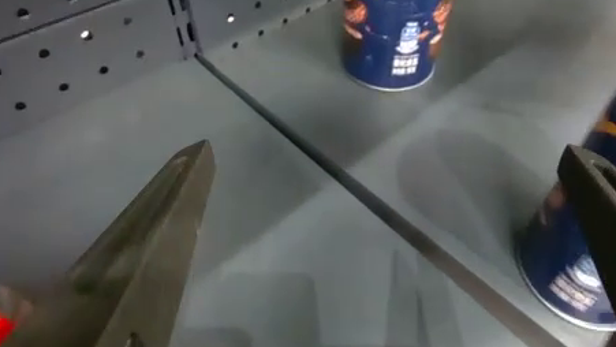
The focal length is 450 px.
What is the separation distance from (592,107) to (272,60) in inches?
8.82

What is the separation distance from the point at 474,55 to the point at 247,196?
0.202m

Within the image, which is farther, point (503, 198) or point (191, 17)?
point (191, 17)

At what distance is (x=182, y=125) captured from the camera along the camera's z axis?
0.937 feet

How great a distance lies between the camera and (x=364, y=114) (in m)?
0.290

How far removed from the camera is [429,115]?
28.7 centimetres

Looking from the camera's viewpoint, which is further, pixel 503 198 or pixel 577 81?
pixel 577 81

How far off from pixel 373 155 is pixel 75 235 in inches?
6.43

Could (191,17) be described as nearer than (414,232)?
No

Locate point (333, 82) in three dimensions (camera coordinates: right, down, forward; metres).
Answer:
(0.018, -0.062, 0.309)

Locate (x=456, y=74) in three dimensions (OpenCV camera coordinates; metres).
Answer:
(0.106, -0.071, 0.313)

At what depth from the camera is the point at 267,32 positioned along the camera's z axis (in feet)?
1.131

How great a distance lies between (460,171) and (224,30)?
0.192 metres

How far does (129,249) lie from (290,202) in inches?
6.26

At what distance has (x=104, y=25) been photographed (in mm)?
278

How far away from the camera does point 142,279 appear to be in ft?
0.289

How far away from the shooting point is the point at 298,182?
0.844 feet

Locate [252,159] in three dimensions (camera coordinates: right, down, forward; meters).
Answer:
(-0.032, -0.008, 0.268)

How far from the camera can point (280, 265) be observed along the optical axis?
0.740 ft

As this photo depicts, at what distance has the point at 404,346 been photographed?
19.8cm

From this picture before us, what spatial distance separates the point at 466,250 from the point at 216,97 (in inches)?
7.16
